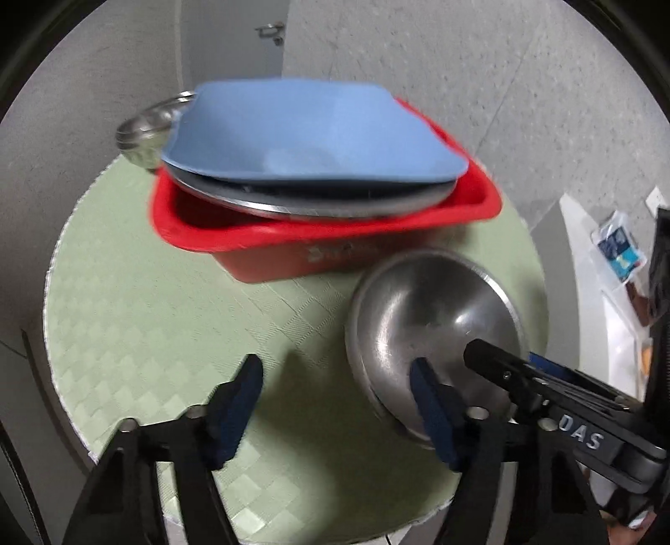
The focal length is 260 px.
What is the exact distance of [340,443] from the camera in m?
0.149

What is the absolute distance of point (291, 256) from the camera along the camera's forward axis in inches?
6.69

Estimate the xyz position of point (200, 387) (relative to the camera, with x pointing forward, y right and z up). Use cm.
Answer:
(15.2, -9.6, -7.2)

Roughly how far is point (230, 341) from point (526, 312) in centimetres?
28.0

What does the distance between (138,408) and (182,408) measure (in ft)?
0.126

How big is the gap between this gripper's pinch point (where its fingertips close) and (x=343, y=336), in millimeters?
56

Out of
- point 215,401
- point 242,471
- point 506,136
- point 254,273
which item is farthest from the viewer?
point 506,136

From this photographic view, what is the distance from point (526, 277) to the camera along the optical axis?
243 mm

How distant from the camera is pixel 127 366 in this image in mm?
141

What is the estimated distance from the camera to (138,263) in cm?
18.2

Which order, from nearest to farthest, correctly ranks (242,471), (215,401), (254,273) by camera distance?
1. (215,401)
2. (242,471)
3. (254,273)

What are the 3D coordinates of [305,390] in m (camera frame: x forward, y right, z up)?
(0.164, -0.022, -0.072)

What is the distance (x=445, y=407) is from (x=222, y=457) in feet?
0.268

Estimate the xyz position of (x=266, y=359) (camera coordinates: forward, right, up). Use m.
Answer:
(0.170, -0.050, -0.052)

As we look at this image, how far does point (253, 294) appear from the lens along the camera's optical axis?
19.0 cm

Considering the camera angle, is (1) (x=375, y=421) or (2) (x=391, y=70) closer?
(1) (x=375, y=421)

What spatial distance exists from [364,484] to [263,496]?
0.224ft

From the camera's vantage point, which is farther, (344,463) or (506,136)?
(506,136)

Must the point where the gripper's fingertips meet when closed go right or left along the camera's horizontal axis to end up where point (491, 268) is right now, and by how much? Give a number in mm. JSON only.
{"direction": "right", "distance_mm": 161}

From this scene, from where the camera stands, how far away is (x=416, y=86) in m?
0.538

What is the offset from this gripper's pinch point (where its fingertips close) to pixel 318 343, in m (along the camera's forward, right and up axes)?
(0.050, -0.014, -0.008)

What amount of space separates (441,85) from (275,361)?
745 mm

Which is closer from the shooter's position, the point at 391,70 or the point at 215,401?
the point at 215,401

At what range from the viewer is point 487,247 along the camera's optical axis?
25.0 centimetres

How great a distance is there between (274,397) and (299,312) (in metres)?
0.065

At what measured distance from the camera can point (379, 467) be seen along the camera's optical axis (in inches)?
5.65

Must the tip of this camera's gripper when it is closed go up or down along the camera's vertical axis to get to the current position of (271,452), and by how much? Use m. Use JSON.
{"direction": "down", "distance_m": 0.074}
